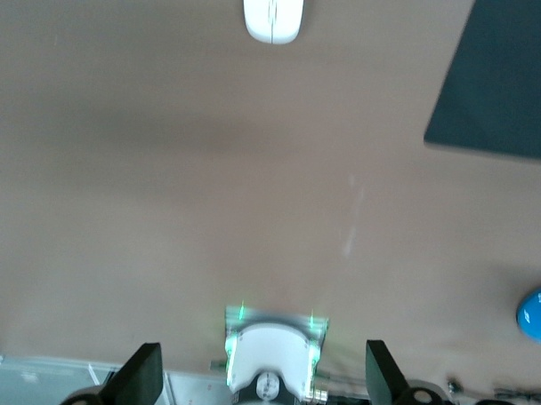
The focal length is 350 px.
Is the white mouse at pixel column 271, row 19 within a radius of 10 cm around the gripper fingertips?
nope
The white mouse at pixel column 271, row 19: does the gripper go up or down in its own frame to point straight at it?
up
